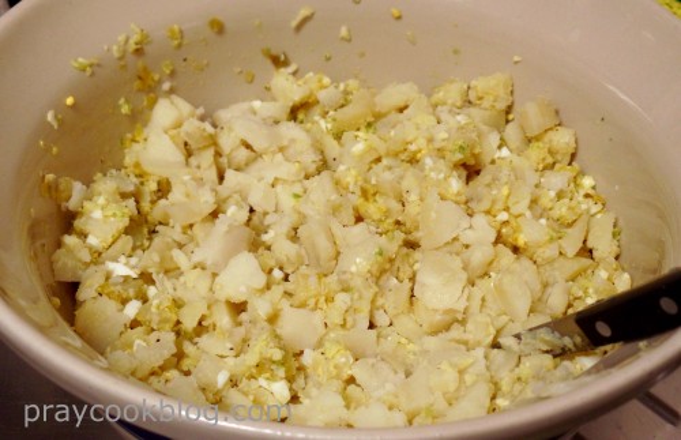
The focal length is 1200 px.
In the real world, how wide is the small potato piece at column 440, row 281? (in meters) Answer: 0.019 m
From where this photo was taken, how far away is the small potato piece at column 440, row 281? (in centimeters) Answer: 42.6 cm
